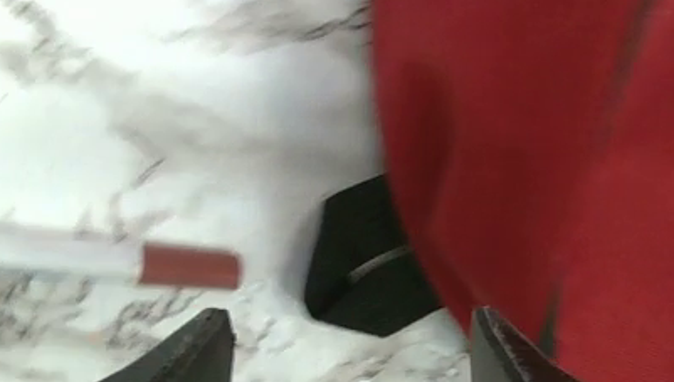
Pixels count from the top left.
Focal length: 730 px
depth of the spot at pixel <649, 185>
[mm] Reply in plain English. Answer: The spot at pixel <649, 185> sits about 194 mm away.
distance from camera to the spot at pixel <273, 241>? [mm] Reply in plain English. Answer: Somewhere near 240 mm.
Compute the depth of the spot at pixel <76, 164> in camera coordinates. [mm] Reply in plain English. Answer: Maybe 217 mm.
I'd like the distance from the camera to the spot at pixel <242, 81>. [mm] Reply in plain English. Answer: That's 230 mm.
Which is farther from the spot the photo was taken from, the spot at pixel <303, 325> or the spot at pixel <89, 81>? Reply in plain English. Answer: The spot at pixel <303, 325> is more distant.
